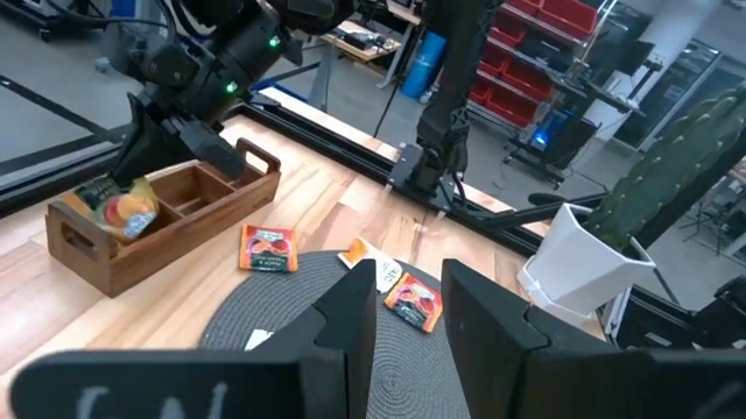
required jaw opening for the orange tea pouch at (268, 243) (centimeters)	6.6
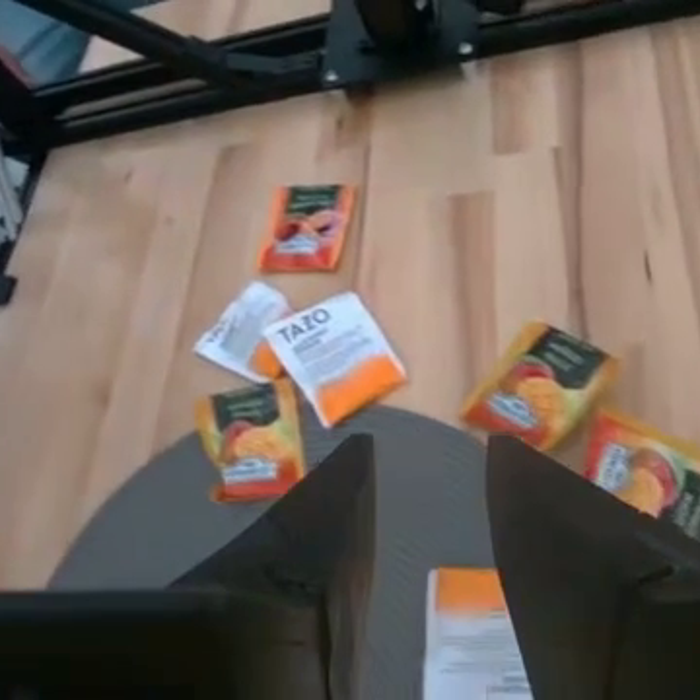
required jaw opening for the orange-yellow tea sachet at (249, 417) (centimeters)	5.8
